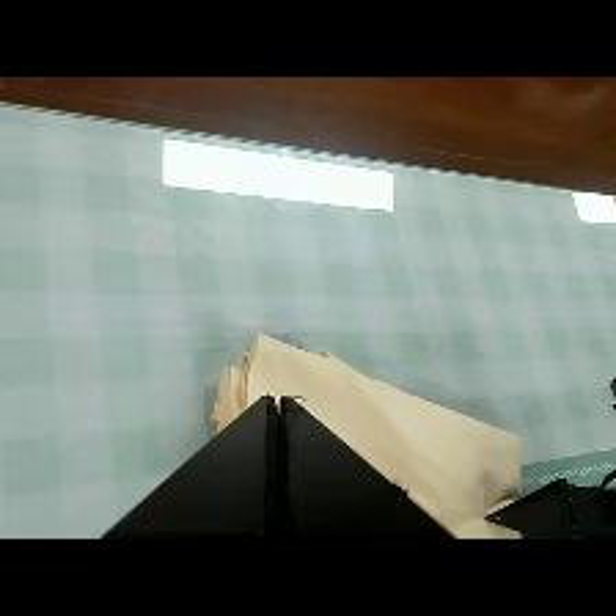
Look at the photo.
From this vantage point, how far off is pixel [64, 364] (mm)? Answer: 515 mm.
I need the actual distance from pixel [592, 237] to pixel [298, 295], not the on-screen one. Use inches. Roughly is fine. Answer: 21 in.
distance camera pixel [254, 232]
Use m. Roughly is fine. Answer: 0.65 m.
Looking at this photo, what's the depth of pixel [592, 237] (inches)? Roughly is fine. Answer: 37 in.
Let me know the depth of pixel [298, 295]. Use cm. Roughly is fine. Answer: 65 cm.
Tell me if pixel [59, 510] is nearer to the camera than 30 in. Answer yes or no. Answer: Yes.
